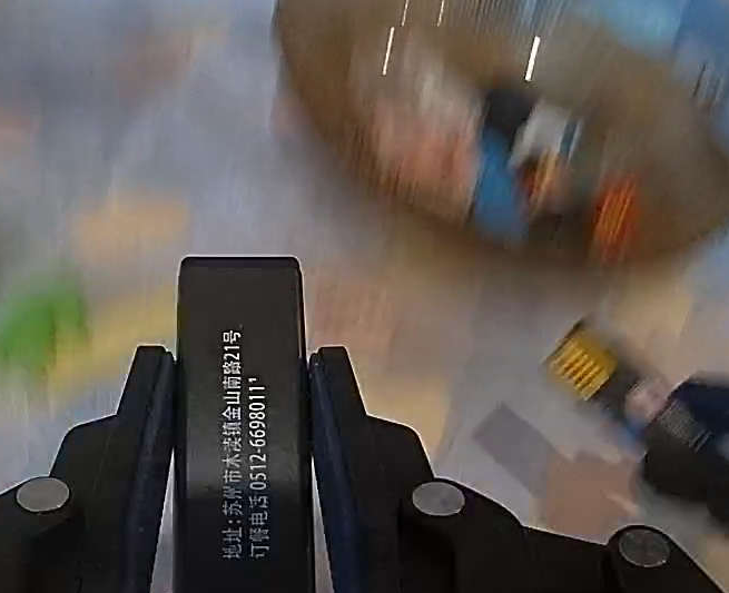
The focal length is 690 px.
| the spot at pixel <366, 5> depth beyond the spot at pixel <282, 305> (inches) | 10.3 |
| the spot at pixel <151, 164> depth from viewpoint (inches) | 13.0 |
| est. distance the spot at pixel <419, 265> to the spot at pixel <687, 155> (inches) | 7.7 |
